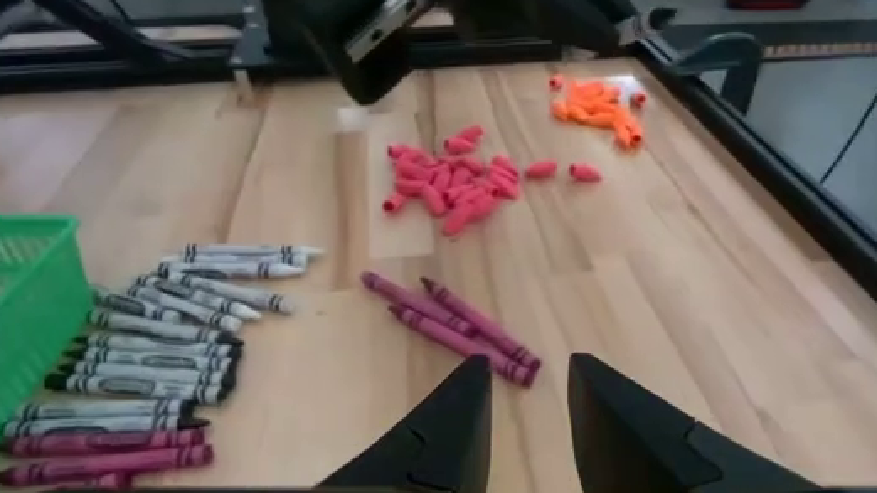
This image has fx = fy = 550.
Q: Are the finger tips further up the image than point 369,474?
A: yes
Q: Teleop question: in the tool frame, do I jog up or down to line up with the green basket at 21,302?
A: down
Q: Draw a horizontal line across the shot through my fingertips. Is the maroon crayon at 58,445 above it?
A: no
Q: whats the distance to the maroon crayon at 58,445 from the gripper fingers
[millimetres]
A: approx 244 mm
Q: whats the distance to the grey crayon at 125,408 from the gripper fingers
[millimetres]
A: approx 234 mm
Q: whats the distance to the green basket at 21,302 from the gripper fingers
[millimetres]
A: approx 259 mm
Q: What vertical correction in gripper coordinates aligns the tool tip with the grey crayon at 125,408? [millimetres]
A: down 90 mm
